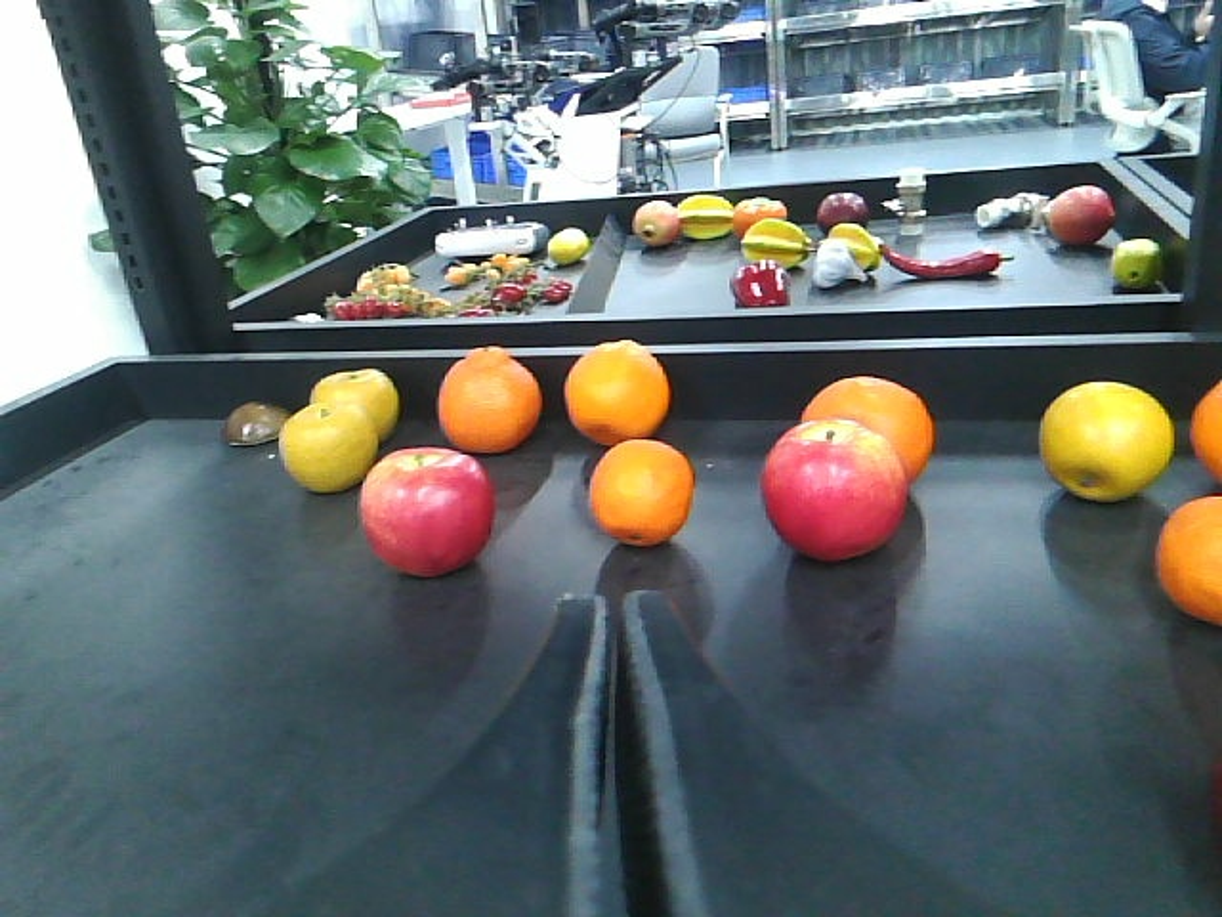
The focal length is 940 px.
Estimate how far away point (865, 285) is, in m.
1.236
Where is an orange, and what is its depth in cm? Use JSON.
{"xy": [642, 482], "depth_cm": 65.3}
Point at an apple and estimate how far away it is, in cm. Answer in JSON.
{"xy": [430, 495], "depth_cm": 64.0}
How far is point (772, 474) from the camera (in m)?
0.630
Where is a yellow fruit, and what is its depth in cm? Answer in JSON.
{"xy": [329, 440], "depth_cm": 80.6}
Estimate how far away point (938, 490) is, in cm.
71.9
